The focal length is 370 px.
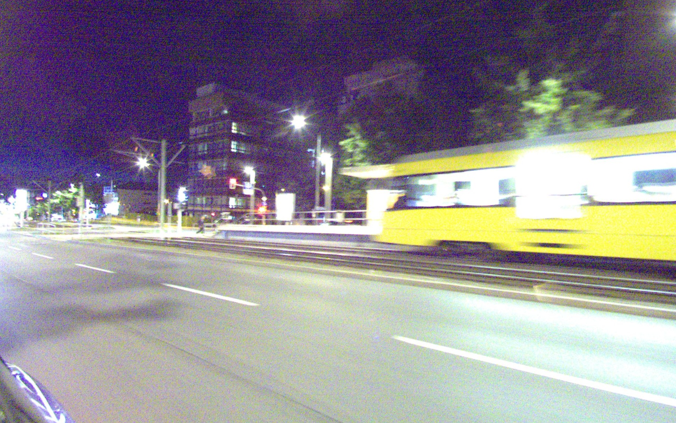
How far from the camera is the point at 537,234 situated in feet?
34.4

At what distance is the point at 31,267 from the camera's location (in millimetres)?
11255

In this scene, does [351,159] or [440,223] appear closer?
[440,223]

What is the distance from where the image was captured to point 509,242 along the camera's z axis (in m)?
11.0

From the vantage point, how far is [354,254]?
15564mm

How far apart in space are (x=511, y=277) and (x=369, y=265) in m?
3.92

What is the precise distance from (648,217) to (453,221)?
4.84 metres

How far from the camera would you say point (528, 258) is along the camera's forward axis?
11.1 meters

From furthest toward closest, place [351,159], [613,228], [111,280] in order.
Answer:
[351,159], [613,228], [111,280]

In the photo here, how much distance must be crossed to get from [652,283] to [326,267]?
746cm

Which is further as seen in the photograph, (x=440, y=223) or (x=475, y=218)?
(x=440, y=223)

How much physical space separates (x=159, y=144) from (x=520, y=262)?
983 inches

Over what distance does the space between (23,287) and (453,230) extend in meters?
11.6

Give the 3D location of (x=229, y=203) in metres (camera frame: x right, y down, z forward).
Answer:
(-22.54, -1.61, 75.13)

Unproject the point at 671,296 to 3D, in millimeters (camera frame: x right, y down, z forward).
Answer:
(5703, 1420, 6377)

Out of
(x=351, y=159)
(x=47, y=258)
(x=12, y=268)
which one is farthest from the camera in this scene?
(x=351, y=159)

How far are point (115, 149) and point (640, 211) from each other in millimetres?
31539

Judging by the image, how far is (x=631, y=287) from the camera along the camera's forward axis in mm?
7873

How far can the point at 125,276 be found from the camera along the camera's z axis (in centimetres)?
931

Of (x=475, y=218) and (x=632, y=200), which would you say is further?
(x=475, y=218)

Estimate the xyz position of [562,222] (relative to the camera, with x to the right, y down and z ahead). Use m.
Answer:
(6.11, 0.29, 10.10)

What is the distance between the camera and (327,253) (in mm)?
16030

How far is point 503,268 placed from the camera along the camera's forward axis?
1093 centimetres
